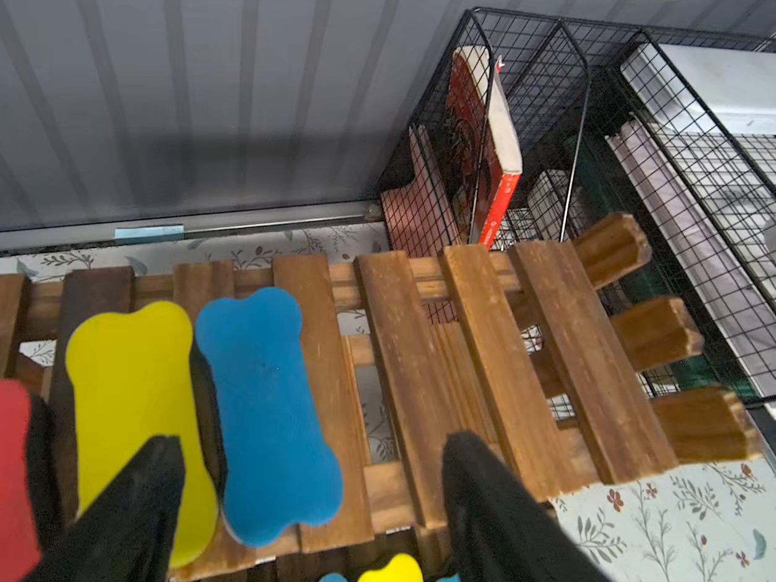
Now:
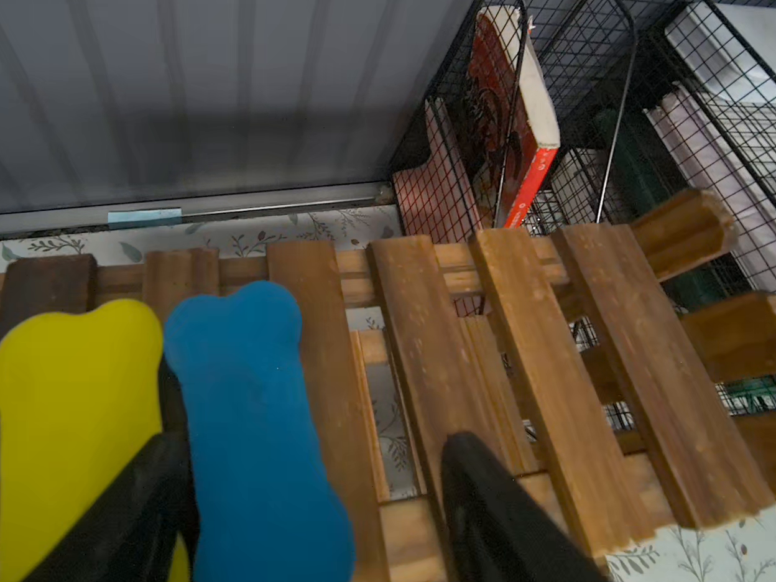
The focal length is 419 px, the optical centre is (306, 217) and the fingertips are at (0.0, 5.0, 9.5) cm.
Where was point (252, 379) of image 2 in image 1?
[264, 363]
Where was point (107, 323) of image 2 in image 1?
[150, 320]
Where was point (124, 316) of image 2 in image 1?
[163, 315]
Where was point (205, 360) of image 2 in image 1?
[227, 349]
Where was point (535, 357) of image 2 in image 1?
[488, 349]
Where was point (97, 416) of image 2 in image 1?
[149, 387]
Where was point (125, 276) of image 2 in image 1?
[157, 284]
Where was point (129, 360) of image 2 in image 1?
[168, 350]
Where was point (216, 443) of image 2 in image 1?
[237, 411]
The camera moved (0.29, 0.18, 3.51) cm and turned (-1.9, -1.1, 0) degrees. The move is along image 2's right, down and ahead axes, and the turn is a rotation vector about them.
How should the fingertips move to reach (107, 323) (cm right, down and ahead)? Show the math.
Same point in image 1: (150, 320)
Lens distortion: small
Without the rotation = (150, 320) rotated by (1.9, 1.1, 0) degrees = (160, 305)
Disparity in x = 160 - 107 = 53 px
Pixels from centre = 160 - 306 = -146 px
Depth = (focal length * move right - pixels from centre * move ahead) / disparity = (419 * 0.29 - (-146) * 3.51) / 53 = (121.51 - (-512.46)) / 53 = 633.97 / 53 = 12.0 cm
Right of the camera ≈ -5.7 cm
Down from the camera ≈ 2.8 cm
From the fingertips = (right, down, depth) - fingertips = (-5.7, 2.8, 12.0) - (0.0, 5.0, 9.5) = (-5.7, -2.2, 2.5) cm
Between the fingers? no
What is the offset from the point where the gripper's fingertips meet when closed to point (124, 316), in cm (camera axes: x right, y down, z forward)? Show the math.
Same point in image 1: (163, 315)
Lens distortion: small
Without the rotation = (163, 315) rotated by (1.9, 1.1, 0) degrees = (173, 300)
Disparity in x = 173 - 124 = 49 px
Pixels from centre = 173 - 306 = -133 px
Depth = (focal length * move right - pixels from centre * move ahead) / disparity = (419 * 0.29 - (-133) * 3.51) / 49 = (121.51 - (-466.83)) / 49 = 588.34 / 49 = 12.0 cm
Right of the camera = (x - centre x) * depth / focal length = (124 - 306) * 12.0 / 419 = -5.2 cm
Down from the camera = (y - centre y) * depth / focal length = (316 - 217) * 12.0 / 419 = 2.8 cm
From the fingertips = (right, down, depth) - fingertips = (-5.2, 2.8, 12.0) - (0.0, 5.0, 9.5) = (-5.2, -2.2, 2.5) cm
Between the fingers? no
